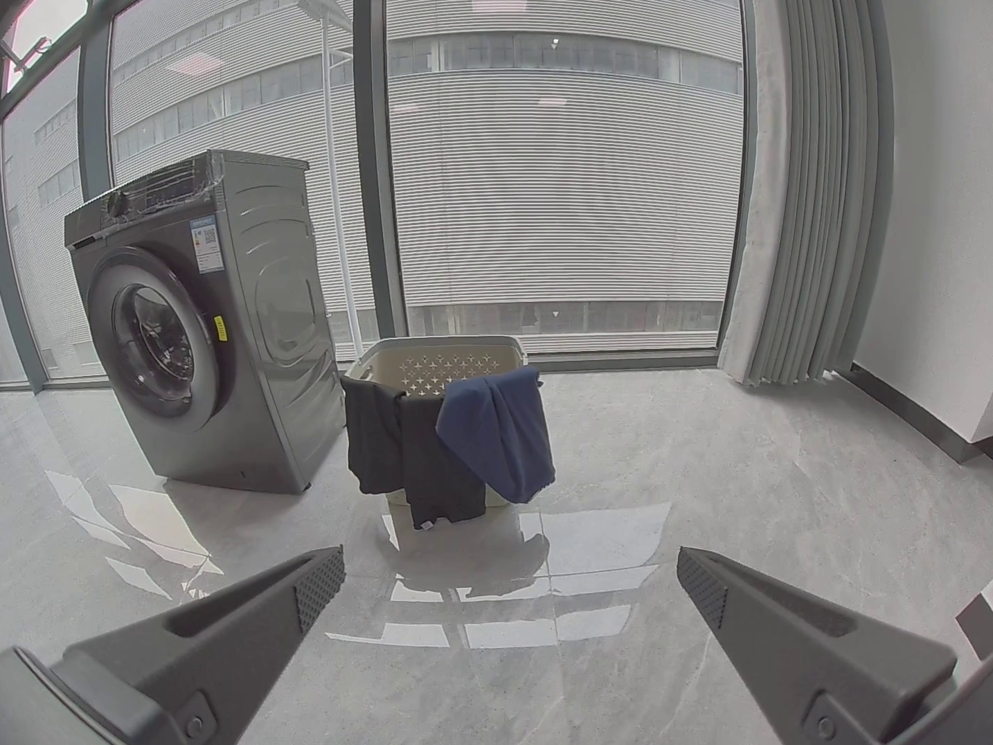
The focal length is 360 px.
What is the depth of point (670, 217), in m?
1.322
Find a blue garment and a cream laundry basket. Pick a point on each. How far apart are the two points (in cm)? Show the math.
Blue garment: at (494, 424), depth: about 65.3 cm
Cream laundry basket: at (415, 365), depth: about 92.6 cm
Gap in the image plane: about 23.9 cm
Depth gap = 92.6 - 65.3 = 27.3 cm
Distance = sqrt(gap in the image plane^2 + depth gap^2) = sqrt(23.9^2 + 27.3^2) = 36.3 cm
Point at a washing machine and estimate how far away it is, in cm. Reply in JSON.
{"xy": [193, 262], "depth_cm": 57.5}
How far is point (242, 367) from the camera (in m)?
0.682
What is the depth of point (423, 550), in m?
0.726
